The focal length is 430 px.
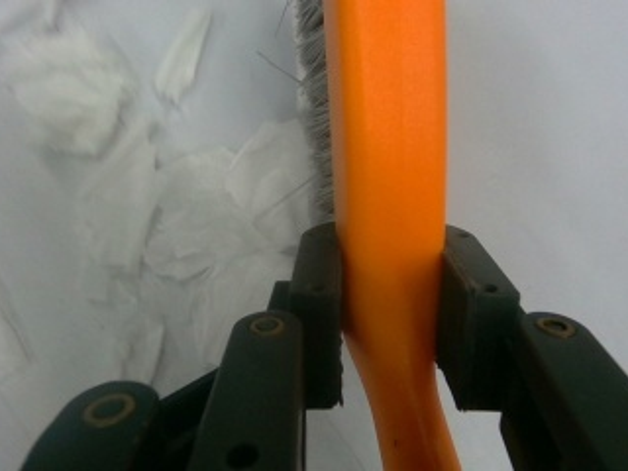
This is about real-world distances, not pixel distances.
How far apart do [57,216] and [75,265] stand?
2.0cm

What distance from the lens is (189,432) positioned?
66mm

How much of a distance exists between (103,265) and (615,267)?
0.21 m

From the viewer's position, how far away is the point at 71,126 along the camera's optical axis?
0.561 feet

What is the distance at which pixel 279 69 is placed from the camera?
0.577 feet

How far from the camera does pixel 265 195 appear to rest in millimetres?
171

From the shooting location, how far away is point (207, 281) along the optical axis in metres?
0.17

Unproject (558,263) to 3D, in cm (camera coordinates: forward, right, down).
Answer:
(16.8, 10.1, 1.2)

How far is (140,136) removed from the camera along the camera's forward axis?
172mm

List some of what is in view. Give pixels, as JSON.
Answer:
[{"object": "grey bristles", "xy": [311, 118]}]

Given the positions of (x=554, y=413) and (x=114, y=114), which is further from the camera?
(x=114, y=114)

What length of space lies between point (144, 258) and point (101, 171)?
0.124 ft

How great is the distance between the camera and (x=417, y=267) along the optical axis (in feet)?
0.29

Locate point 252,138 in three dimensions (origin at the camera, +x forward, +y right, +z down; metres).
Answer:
(0.173, -0.024, -0.039)

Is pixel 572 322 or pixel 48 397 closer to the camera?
pixel 572 322

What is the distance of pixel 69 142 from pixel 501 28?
18.3cm

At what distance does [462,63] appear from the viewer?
0.578 feet
